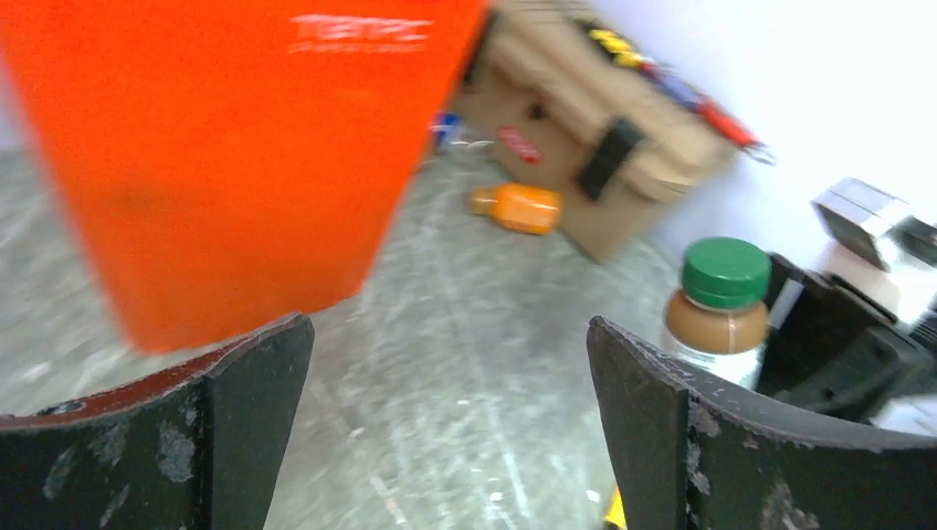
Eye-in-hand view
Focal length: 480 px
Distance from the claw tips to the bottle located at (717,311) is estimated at 16.2 cm.
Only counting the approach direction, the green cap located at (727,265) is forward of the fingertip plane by 7.1 cm.
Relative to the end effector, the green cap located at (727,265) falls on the right.
